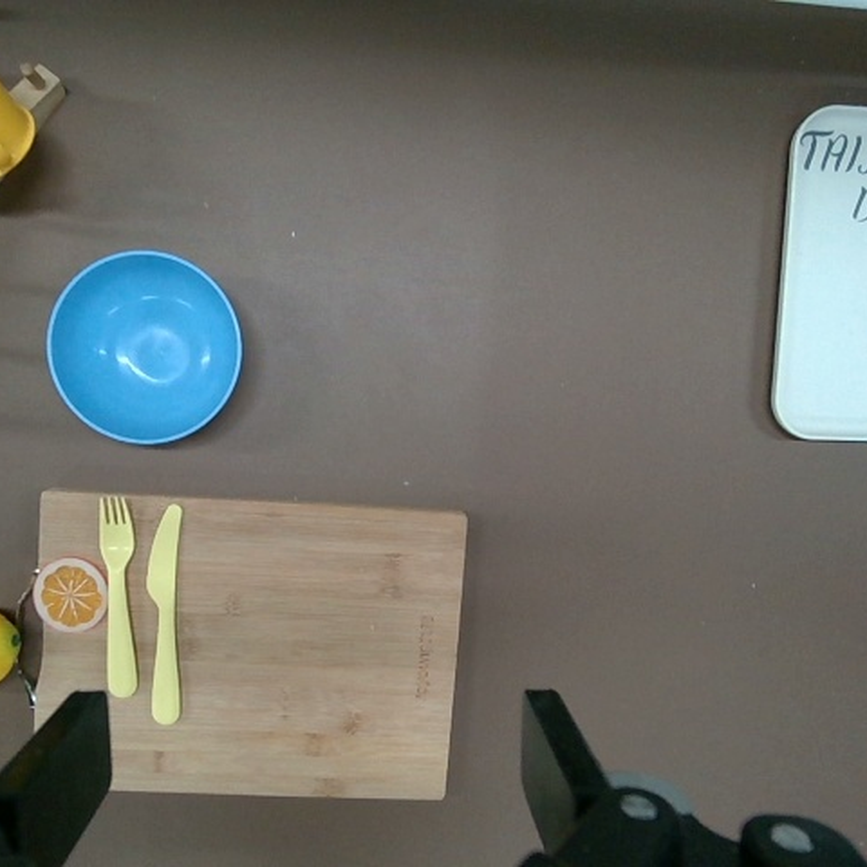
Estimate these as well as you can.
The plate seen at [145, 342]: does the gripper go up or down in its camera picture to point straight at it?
Up from the camera's view.
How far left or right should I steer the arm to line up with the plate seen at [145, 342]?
Roughly 6.0 inches left for the plate seen at [145, 342].
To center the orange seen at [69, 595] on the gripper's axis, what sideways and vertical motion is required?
To center the orange seen at [69, 595] on the tool axis, the gripper moves 8.4 inches left and 3.5 inches down.
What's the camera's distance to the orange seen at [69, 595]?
Its depth is about 21.0 inches.
